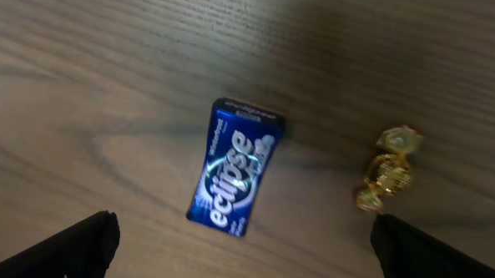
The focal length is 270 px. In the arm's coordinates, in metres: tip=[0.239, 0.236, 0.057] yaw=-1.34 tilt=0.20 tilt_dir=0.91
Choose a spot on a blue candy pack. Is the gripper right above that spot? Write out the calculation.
Blue candy pack: pixel (235, 176)
Where the gripper would land: (261, 158)
Offset right in the image ≈ -0.014 m
Offset up in the image ≈ -0.012 m
Image right, in the arm's axes = (cos(yaw), sin(yaw)) = (cos(-1.34), sin(-1.34)) = (0.229, -0.973)
Image up, in the arm's axes = (-sin(yaw), cos(yaw)) = (0.973, 0.229)
Move = offset right · image right + offset up · image up = -0.014 · (0.229, -0.973) + (-0.012) · (0.973, 0.229) = (-0.015, 0.011) m
New position = tip + move = (0.239, 0.236) + (-0.015, 0.011) = (0.224, 0.247) m
Distance to move = √((-0.015)² + 0.011²) = 0.019 m
Lined up (within 0.02 m)? 0.019 < 0.02, so yes
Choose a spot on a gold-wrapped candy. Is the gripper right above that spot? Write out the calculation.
Gold-wrapped candy: pixel (386, 169)
Where the gripper would land: (261, 158)
Offset right in the image ≈ 0.067 m
Offset up in the image ≈ -0.007 m
Image right, in the arm's axes = (cos(yaw), sin(yaw)) = (cos(-1.34), sin(-1.34)) = (0.229, -0.973)
Image up, in the arm's axes = (-sin(yaw), cos(yaw)) = (0.973, 0.229)
Move = offset right · image right + offset up · image up = 0.067 · (0.229, -0.973) + (-0.007) · (0.973, 0.229) = (0.009, -0.067) m
New position = tip + move = (0.239, 0.236) + (0.009, -0.067) = (0.248, 0.169) m
Distance to move = √(0.009² + (-0.067)²) = 0.068 m
Lined up (within 0.02 m)? 0.068 ≥ 0.02, so no
